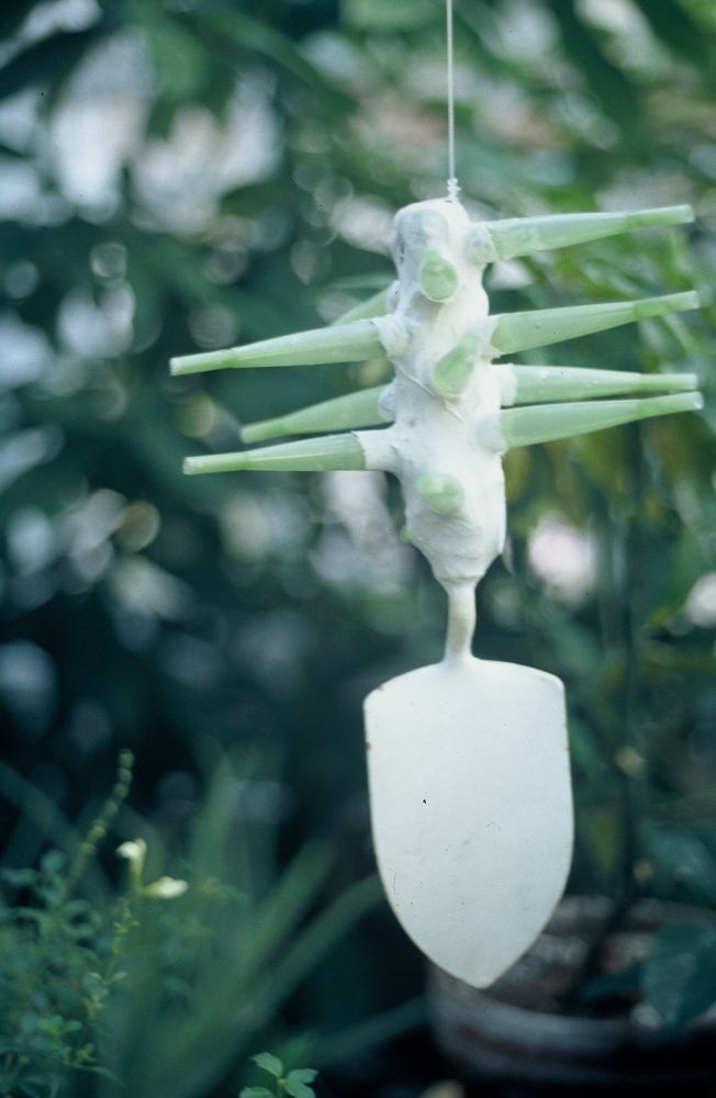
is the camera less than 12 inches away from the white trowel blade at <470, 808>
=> no
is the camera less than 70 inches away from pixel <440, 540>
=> yes
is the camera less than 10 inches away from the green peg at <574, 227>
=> no
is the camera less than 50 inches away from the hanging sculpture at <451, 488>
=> yes
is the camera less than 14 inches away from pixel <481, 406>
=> no
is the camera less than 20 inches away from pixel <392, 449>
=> no
